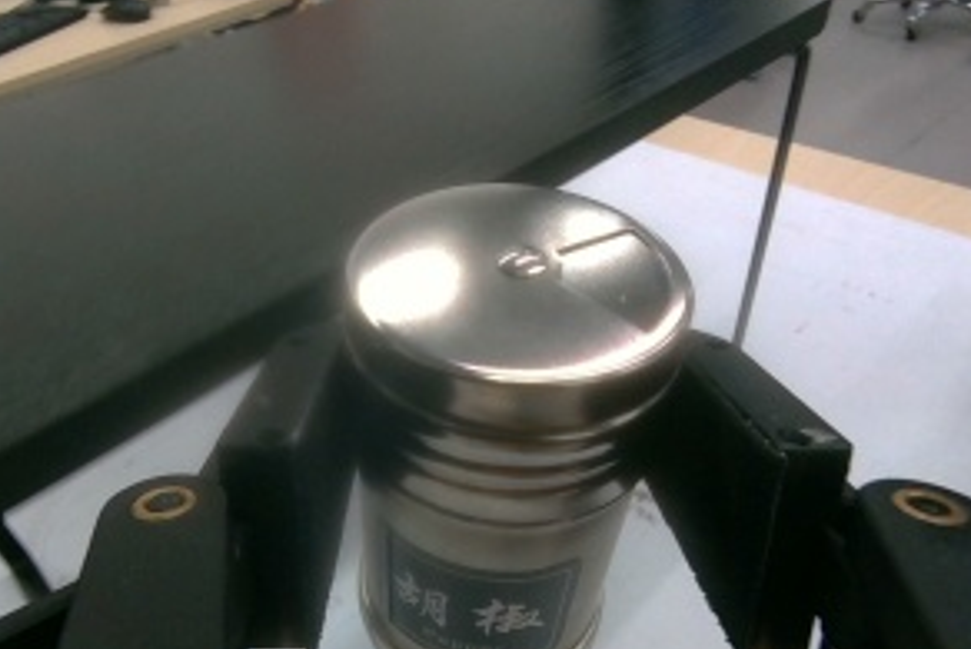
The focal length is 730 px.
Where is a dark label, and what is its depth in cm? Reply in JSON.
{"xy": [483, 617], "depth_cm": 8.8}
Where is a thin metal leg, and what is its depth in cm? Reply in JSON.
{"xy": [803, 54], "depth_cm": 31.7}
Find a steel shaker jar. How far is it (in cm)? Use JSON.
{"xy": [520, 297], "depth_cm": 7.6}
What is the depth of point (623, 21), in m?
0.302
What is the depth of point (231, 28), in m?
1.298
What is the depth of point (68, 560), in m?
0.379
